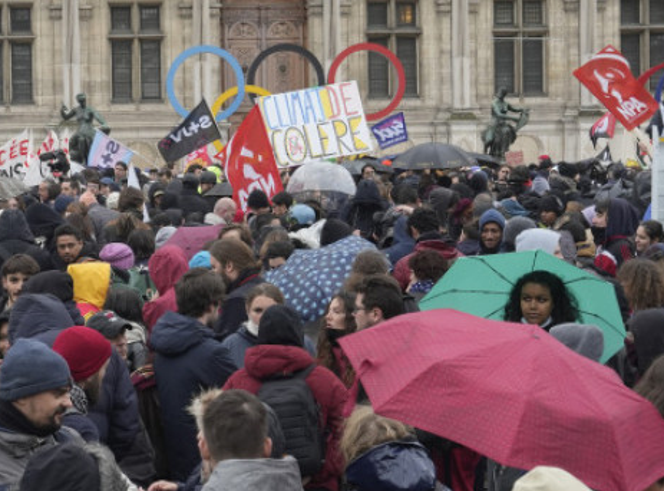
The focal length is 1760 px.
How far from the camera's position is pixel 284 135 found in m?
19.4

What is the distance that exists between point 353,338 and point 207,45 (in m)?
26.4

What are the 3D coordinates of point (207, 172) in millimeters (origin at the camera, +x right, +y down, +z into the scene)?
(-1525, -885, 21491)

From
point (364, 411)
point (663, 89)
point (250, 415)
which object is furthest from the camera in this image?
point (663, 89)

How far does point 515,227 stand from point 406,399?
6.16 metres

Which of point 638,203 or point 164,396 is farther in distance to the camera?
point 638,203

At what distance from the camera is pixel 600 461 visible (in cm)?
537

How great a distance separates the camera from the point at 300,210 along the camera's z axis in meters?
14.3

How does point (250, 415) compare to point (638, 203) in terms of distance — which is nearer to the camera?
point (250, 415)

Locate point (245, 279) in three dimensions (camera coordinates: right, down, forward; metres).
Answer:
(-0.49, 0.19, 9.95)

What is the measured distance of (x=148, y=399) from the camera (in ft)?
27.1

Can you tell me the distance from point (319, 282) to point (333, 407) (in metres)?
2.27

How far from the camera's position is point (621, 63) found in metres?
21.0

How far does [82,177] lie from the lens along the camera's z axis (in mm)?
20725

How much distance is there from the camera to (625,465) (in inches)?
207

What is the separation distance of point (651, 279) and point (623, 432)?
4.15 metres

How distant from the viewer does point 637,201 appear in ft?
55.7

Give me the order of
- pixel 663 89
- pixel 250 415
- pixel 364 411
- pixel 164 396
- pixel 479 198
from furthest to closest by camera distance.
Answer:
1. pixel 663 89
2. pixel 479 198
3. pixel 164 396
4. pixel 364 411
5. pixel 250 415

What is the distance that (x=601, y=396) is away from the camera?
5.67 meters

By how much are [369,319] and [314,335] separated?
6.10 feet

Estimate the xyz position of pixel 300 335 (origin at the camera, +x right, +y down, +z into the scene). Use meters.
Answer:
(-0.14, 0.39, 7.62)

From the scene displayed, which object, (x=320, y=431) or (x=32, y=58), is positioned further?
(x=32, y=58)

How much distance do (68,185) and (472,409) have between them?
54.7ft
